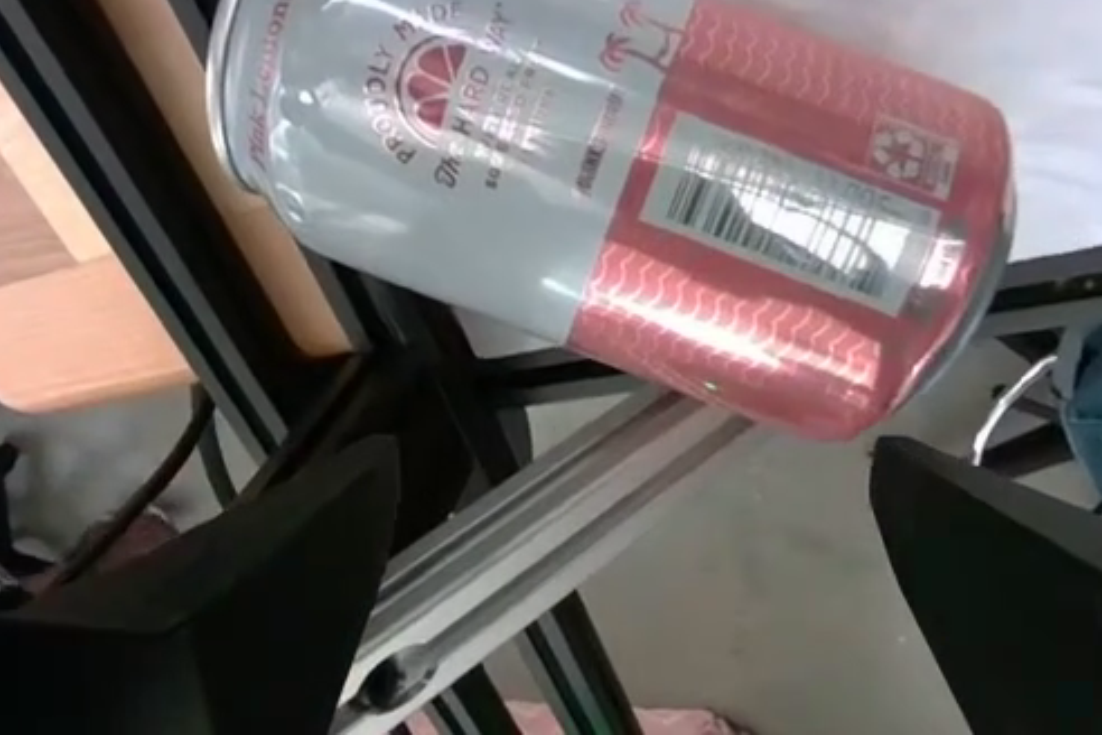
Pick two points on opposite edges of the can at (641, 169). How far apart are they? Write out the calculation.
Actual size ≈ 12.3 cm
Edge pixels: (218, 12), (988, 299)
Apparent size = √((988 - 218)² + (299 - 12)²) = 822 px
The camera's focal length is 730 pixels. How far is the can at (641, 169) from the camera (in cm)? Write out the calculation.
Distance from the camera = focal length × actual size / apparent size = 730 × 12.3 / 822 = 10.9 cm
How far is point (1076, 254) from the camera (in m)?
0.158
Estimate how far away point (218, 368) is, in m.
0.203
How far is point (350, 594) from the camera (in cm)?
8.9
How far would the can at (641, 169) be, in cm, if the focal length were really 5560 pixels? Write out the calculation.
Distance from the camera = focal length × actual size / apparent size = 5560 × 12.3 / 822 = 83.2 cm
